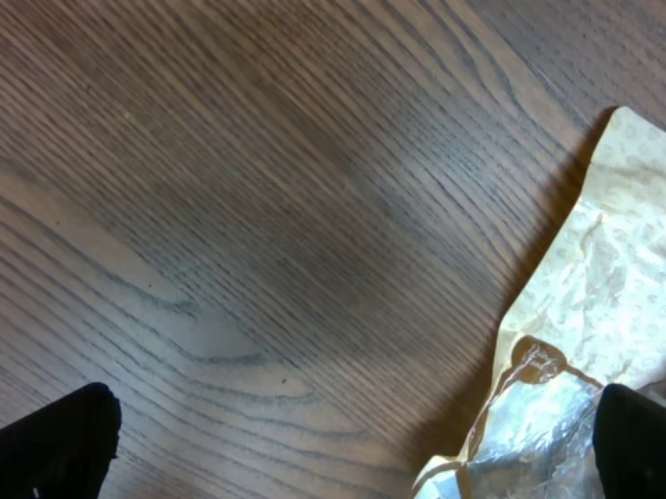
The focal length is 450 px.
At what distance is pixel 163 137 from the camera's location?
0.591ft

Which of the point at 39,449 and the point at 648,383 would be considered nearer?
the point at 39,449

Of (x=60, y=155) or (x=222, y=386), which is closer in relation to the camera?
(x=60, y=155)

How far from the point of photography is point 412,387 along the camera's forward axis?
204 mm

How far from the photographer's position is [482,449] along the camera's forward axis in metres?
0.198

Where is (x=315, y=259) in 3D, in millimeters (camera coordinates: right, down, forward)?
(-7, 4, 191)

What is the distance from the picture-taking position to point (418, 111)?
17.7 cm

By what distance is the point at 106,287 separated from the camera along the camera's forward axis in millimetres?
195

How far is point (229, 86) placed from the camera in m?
0.175

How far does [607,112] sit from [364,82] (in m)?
0.098

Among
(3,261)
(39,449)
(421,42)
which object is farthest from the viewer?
(3,261)

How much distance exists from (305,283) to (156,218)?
0.221ft

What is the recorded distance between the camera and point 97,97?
177 mm

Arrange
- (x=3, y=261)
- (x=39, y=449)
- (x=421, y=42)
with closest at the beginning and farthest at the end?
(x=39, y=449)
(x=421, y=42)
(x=3, y=261)

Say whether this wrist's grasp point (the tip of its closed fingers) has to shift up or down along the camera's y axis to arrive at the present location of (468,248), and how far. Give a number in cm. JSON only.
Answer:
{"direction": "up", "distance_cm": 3.4}

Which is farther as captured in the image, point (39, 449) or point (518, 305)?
point (518, 305)

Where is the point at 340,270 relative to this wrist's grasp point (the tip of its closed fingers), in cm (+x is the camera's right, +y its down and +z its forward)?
(0.1, -2.5, 9.7)

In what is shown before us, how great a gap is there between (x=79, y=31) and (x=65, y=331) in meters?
0.124

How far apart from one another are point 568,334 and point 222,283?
0.146m

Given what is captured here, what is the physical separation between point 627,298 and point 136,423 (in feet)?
0.716

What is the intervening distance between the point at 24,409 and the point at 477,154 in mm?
231

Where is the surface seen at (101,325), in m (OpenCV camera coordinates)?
(-0.101, 0.033, 0.199)

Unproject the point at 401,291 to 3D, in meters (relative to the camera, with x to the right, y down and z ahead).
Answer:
(0.030, 0.018, 0.194)

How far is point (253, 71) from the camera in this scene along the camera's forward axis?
0.174 m

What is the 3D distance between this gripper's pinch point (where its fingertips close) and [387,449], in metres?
0.134

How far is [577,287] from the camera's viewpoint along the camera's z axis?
0.176 metres

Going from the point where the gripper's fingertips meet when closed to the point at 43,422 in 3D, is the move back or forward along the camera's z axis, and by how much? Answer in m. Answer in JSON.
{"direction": "back", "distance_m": 0.018}
